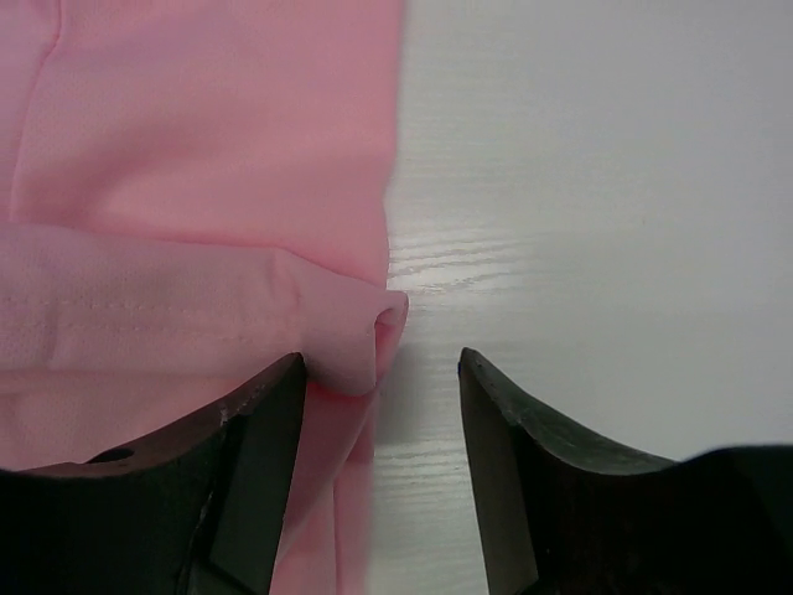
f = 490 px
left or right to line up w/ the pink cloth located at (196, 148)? Should be left.
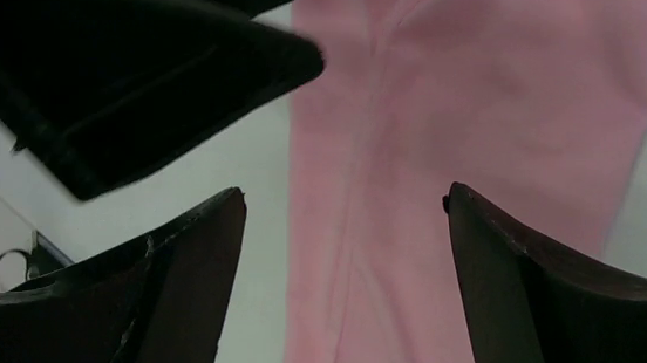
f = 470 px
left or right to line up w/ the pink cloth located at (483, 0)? Should be right.
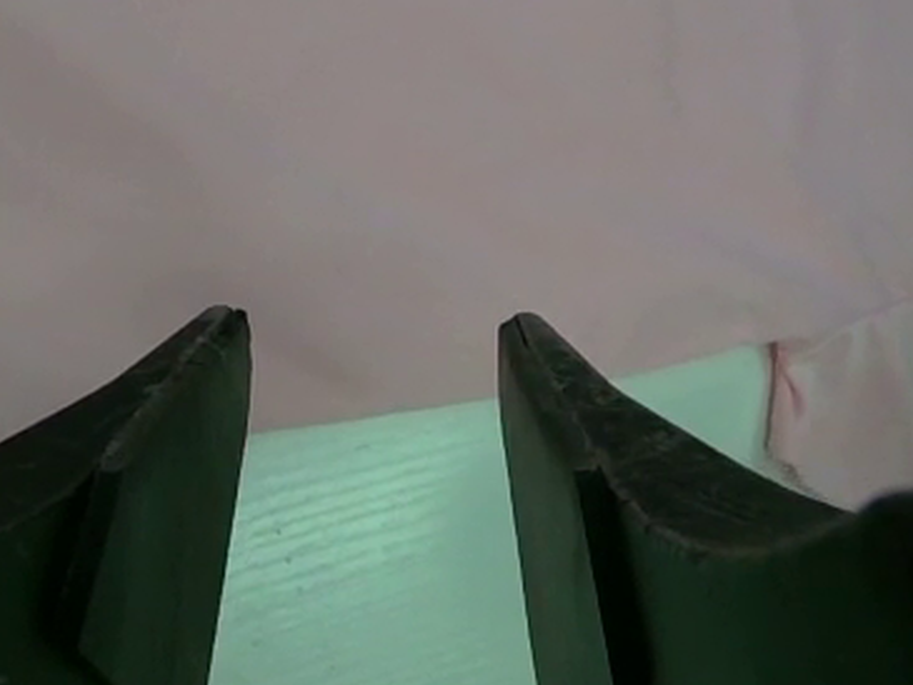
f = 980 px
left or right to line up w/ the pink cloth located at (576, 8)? Should be right.
